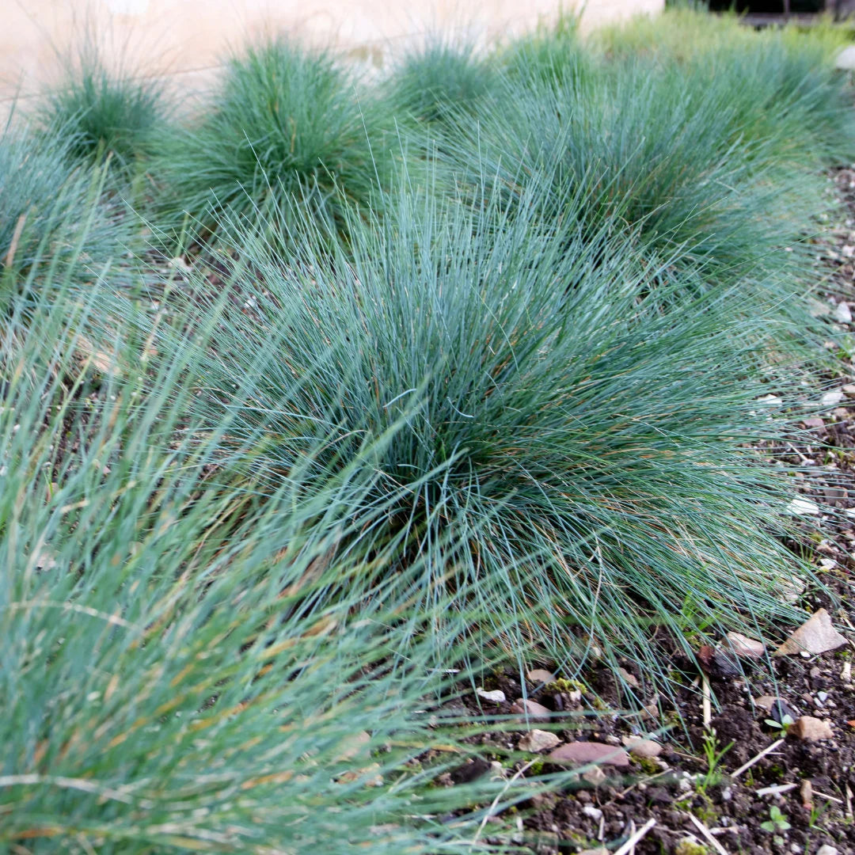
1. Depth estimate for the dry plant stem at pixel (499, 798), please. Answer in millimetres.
~665mm
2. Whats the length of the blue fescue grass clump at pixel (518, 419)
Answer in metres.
~0.395m
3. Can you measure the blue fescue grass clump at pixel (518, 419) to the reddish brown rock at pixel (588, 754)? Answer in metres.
~0.206m
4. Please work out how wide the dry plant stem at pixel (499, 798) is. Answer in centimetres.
~0.3cm
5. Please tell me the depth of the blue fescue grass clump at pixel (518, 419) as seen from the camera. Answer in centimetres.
~80.0cm
